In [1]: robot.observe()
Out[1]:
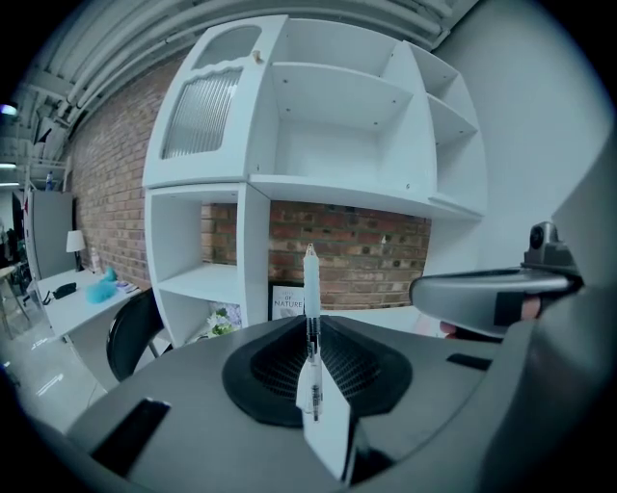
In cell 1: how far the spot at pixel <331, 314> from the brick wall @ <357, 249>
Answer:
About 11.6 in
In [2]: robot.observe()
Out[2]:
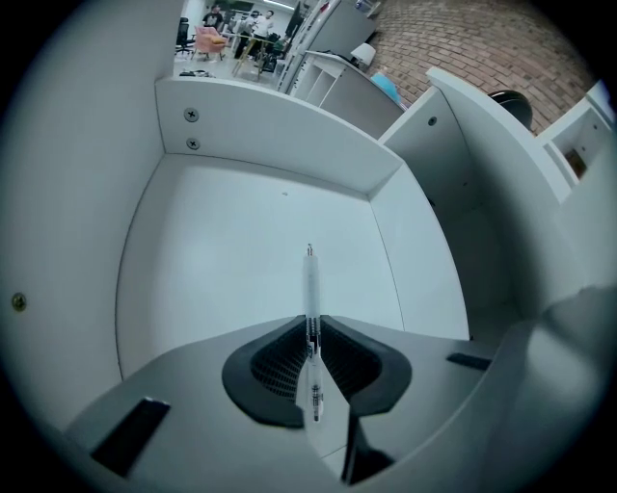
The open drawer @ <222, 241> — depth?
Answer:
About 4.3 in
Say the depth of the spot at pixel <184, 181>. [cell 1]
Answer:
About 9.4 in
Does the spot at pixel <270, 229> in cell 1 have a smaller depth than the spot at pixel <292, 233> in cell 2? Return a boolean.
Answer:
False
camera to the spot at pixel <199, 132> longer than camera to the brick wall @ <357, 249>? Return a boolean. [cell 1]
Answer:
False
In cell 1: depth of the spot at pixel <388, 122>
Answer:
About 15.3 in
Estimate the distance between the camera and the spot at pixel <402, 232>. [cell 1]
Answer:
About 24.1 in
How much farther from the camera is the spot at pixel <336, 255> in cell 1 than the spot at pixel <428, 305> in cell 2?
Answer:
18.7 in
